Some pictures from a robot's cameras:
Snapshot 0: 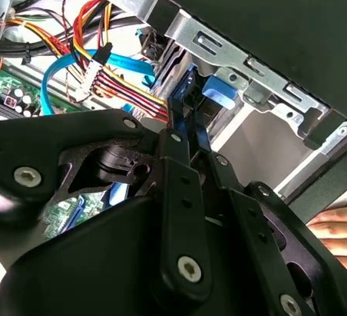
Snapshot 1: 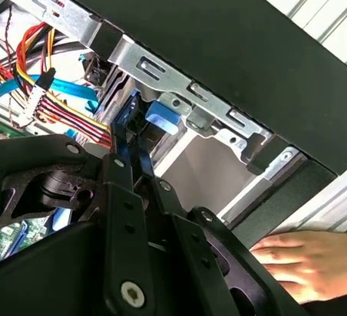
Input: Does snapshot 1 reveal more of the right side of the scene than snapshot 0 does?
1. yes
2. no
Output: 1
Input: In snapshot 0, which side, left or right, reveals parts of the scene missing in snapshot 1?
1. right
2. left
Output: 2
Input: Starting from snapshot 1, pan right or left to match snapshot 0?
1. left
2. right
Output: 1
